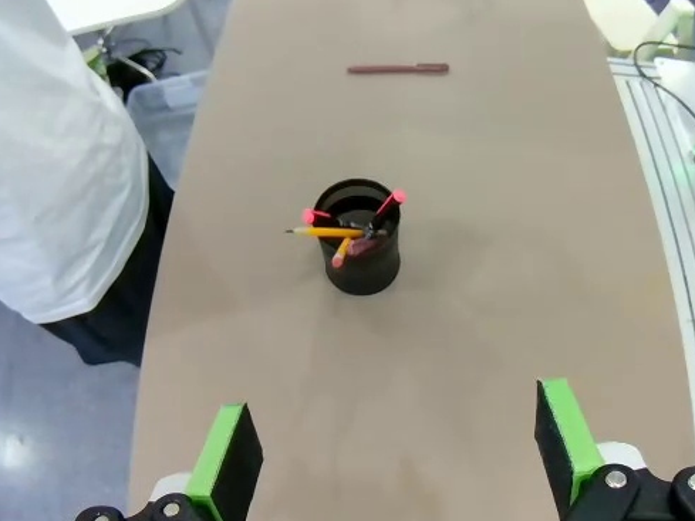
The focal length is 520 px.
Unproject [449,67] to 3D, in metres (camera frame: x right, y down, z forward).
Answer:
(0.141, -0.273, 0.684)

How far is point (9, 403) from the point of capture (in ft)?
4.89

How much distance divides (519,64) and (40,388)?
1.69 m

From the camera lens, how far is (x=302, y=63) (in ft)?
2.34

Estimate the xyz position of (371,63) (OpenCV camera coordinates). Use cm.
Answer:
(3.1, -28.2, 70.1)

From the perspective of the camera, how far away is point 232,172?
0.64 m

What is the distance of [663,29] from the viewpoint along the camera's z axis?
0.84 meters

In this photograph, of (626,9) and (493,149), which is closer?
(493,149)

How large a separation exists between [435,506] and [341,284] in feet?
0.80

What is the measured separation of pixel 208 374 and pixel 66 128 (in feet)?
1.11

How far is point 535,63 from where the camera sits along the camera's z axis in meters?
0.68

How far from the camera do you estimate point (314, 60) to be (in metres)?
0.71

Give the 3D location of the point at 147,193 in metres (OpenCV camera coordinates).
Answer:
(-0.315, -0.104, 0.765)

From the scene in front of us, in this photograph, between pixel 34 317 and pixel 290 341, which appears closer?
pixel 290 341

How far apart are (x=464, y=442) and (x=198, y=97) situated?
5.729 feet

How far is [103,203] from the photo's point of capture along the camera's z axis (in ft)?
2.10

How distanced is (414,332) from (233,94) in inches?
16.69

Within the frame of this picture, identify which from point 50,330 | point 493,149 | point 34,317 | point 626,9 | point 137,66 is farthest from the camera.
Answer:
point 137,66

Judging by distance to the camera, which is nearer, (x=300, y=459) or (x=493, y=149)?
(x=300, y=459)

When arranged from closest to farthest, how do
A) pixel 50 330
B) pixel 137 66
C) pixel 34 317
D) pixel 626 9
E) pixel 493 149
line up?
pixel 493 149, pixel 34 317, pixel 50 330, pixel 626 9, pixel 137 66

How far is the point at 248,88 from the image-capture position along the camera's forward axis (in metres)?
0.70

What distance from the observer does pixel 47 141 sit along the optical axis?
1.716ft

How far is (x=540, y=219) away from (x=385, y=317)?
216mm
